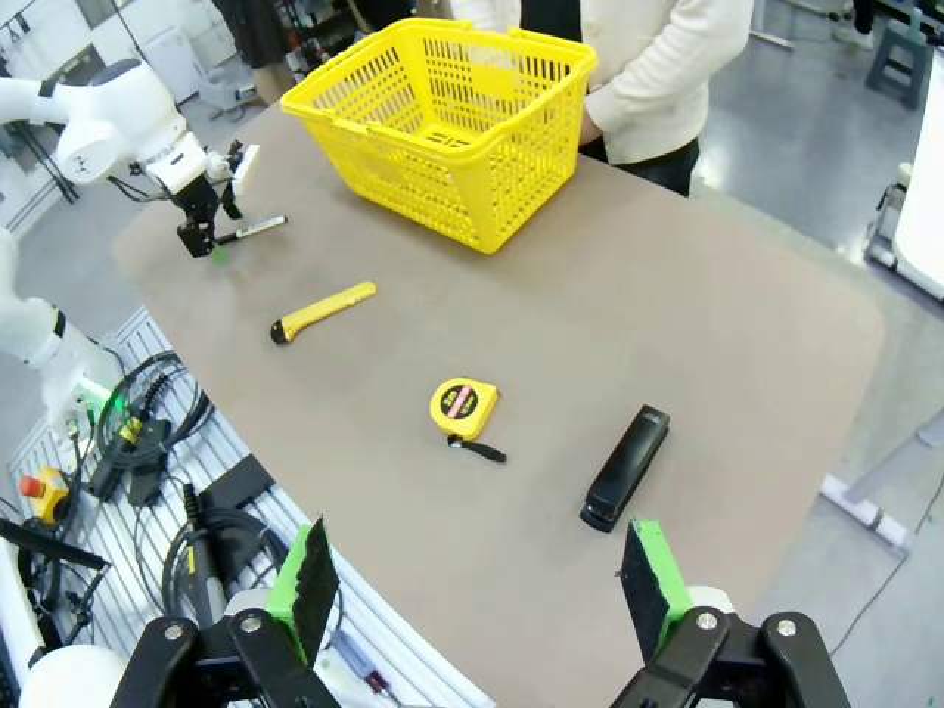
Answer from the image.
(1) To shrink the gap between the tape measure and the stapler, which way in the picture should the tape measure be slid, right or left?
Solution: right
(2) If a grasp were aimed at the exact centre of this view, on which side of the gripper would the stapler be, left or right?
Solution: right
